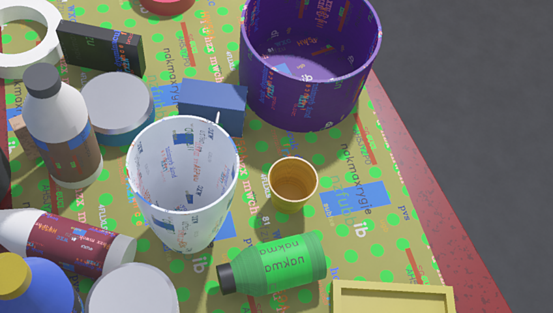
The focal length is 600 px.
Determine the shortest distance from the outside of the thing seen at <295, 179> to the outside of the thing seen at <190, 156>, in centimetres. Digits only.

4.8

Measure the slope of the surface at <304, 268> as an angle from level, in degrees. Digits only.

39

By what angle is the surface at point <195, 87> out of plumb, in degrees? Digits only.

90

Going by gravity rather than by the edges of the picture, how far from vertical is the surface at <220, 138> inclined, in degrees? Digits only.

2

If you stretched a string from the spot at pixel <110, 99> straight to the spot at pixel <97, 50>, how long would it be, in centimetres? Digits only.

6.8

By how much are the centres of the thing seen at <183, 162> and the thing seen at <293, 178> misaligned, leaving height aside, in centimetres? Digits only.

11.4

